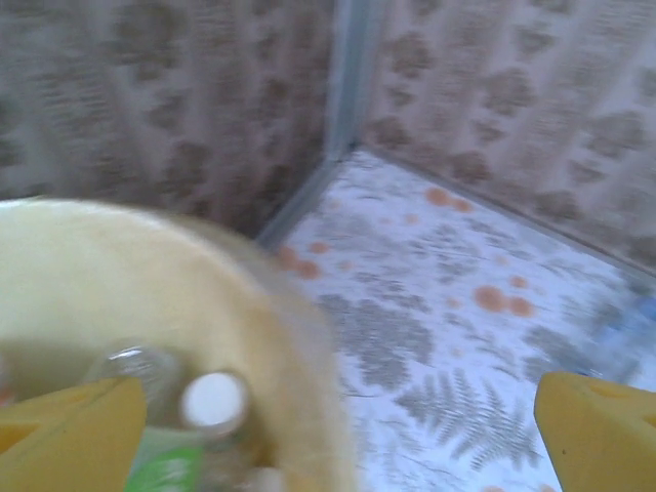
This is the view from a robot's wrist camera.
20 in — is the white-capped bottle at (x=215, y=400) closer than that to the camera? Write 1 for yes and 0 for no. -> 1
20 in — is the green label at (x=163, y=461) closer than that to the camera? Write 1 for yes and 0 for no. -> 1
12 in — is the spot at pixel (x=566, y=370) closer than that to the camera? Write 1 for yes and 0 for no. -> 0
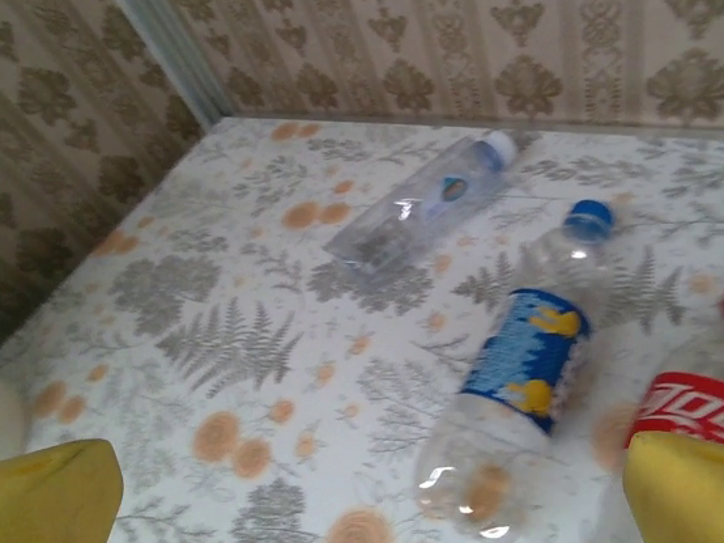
4 in — is the red-labelled bottle at (x=714, y=403) closer than that to the camera? Write 1 for yes and 0 for no. -> 0
50 in — is the spot at pixel (x=22, y=135) closer than that to the camera? Write 1 for yes and 0 for no. -> 1
30 in — is the blue-labelled bottle at (x=520, y=357) closer than that to the camera? Write 1 for yes and 0 for no. -> 1
